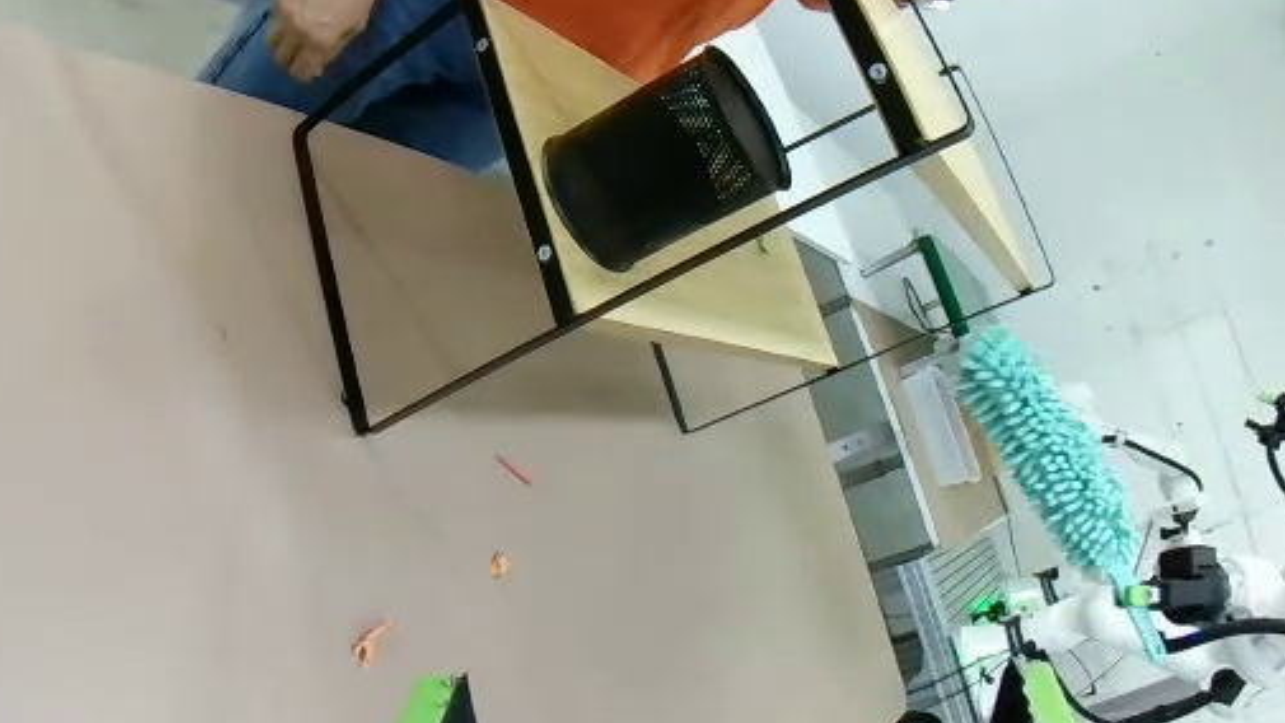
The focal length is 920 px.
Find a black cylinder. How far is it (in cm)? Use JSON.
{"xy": [683, 154], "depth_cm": 40.0}
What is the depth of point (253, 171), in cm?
55.0
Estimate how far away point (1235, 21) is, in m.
2.610
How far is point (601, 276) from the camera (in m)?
0.434
